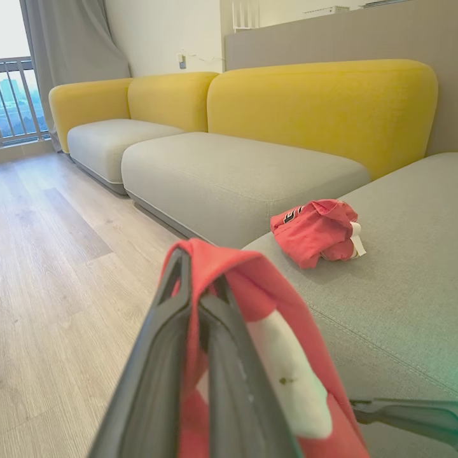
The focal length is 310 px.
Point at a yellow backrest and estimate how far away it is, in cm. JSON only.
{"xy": [349, 110], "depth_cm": 117.6}
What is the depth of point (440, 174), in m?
0.887
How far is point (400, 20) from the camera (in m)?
1.189
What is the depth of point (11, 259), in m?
1.388
